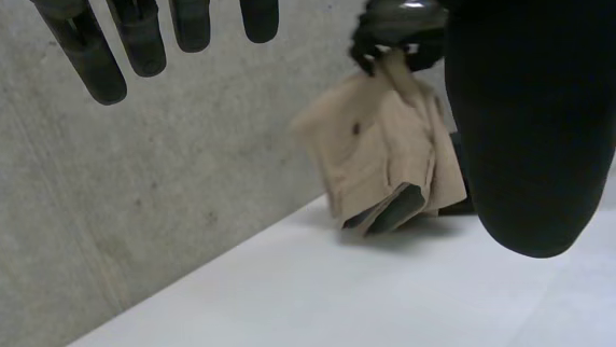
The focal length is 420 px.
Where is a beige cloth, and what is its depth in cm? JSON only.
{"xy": [375, 137], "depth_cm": 54.2}
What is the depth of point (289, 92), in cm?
89.4
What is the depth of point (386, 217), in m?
0.577
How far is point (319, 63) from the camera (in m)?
0.944
